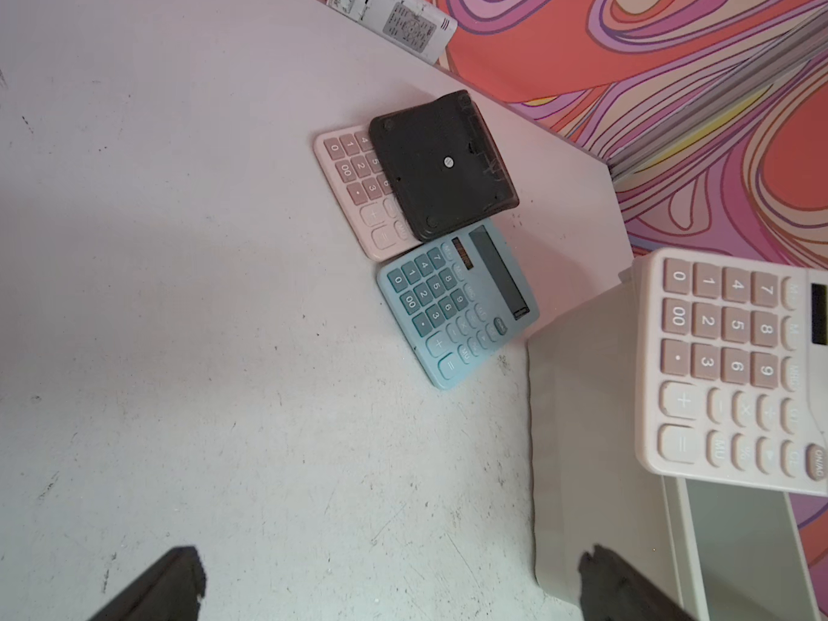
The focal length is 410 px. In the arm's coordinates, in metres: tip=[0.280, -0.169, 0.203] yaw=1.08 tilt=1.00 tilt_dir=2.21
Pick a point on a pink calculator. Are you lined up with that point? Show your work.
Pink calculator: at (735, 368)
Spot straight below the gripper: (210, 543)
Offset right in the image ≈ 0.222 m
Offset up in the image ≈ 0.085 m
Image right, in the arm's axes = (cos(yaw), sin(yaw)) = (cos(1.08), sin(1.08)) = (0.471, 0.882)
Image up, in the arm's axes = (-sin(yaw), cos(yaw)) = (-0.882, 0.471)
Move = offset right × image right + offset up × image up = 0.222 × (0.471, 0.882) + 0.085 × (-0.882, 0.471) = (0.030, 0.236) m
Target = tip + move = (0.280, -0.169) + (0.030, 0.236) = (0.310, 0.067) m
Length of the move = √(0.030² + 0.236²) = 0.238 m
Lined up (within 0.02 m)? 0.238 ≥ 0.02, so no
